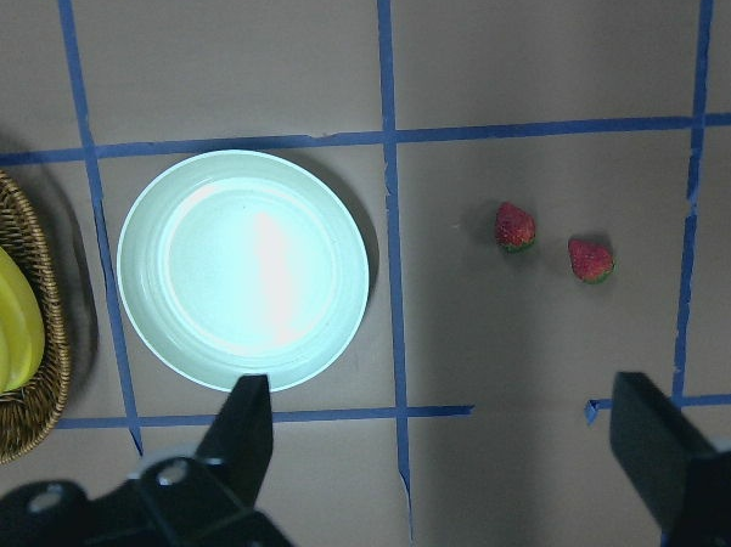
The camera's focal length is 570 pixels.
Question: On which side of the strawberry at column 515, row 225 do the gripper's jaws appear in the photo, left or right?
Answer: Left.

Question: which way do i move the gripper sideways to get away from the plate at column 241, row 261?
Answer: Right.

